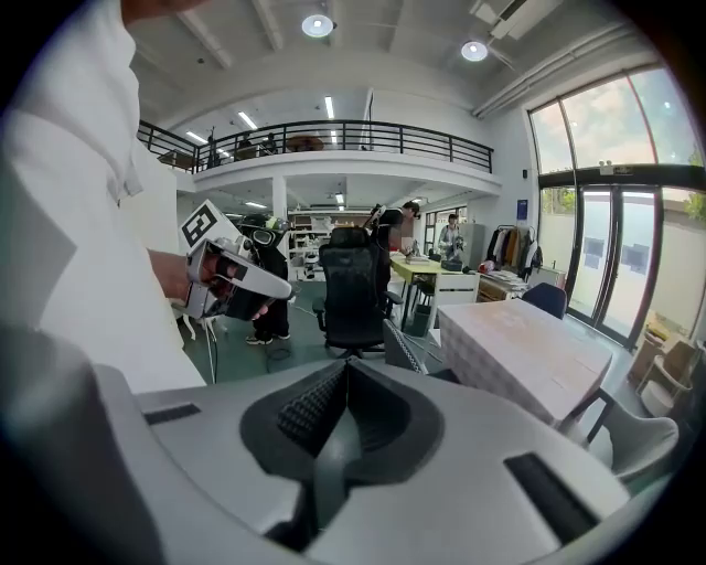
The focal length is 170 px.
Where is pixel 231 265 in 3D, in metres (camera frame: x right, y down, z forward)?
(-0.165, -0.022, 0.199)

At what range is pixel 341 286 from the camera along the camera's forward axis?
179.9 centimetres

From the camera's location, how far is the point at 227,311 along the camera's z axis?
22.6cm

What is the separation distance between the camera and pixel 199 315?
0.191 m

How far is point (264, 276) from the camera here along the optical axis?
0.657ft

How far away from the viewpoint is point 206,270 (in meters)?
0.192

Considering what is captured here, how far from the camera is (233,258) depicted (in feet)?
0.640

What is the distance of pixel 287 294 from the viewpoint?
0.210 metres

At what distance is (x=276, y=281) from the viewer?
0.668 feet

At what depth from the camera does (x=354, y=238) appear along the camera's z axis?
1814mm
